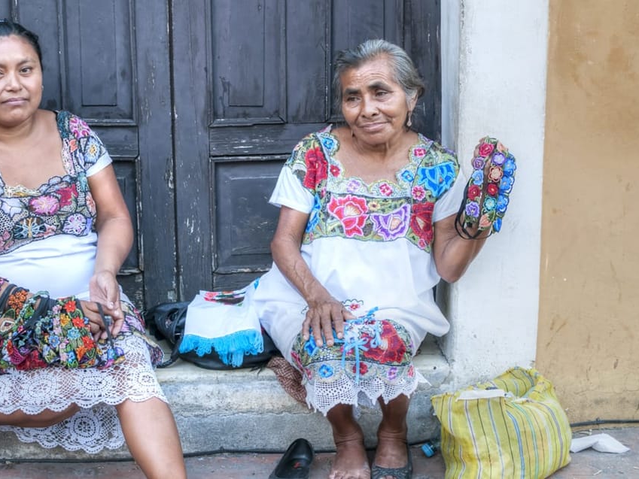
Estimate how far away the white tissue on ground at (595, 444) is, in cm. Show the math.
Endpoints: (569, 447), (629, 448)
Real span ≈ 21.5 cm
Span in pixels = sqrt((629 - 569)^2 + (448 - 447)^2) = 60 px
Focal length ≈ 960 px
Depth = focal length * real span / span in pixels = 960 * 21.5 / 60 = 344.0 cm
